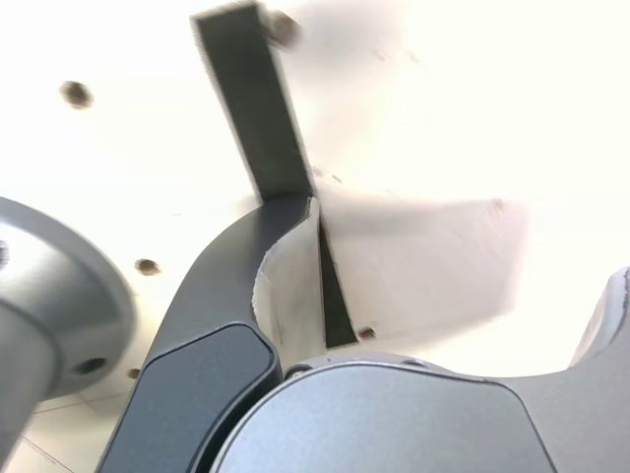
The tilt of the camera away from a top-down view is 35 degrees.
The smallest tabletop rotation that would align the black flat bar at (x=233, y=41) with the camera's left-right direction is 75 degrees.
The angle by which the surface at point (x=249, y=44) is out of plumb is 89 degrees.
